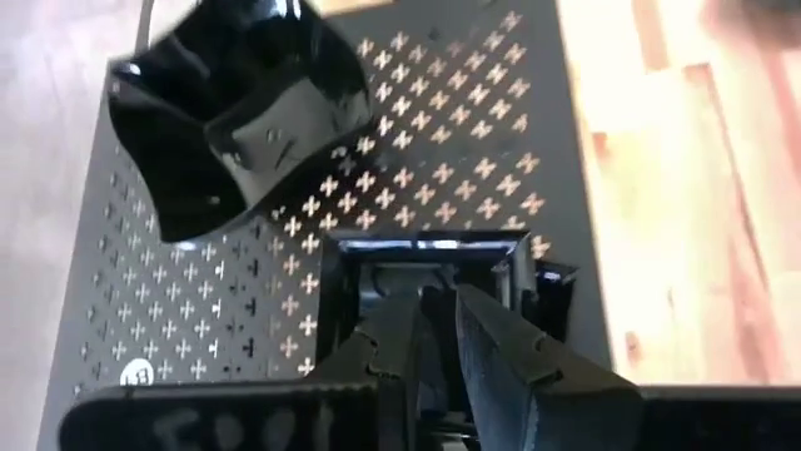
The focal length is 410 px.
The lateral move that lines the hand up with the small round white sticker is 12.1 centimetres to the left.
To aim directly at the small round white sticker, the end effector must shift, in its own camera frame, down.
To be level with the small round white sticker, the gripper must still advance 4.0 centimetres.
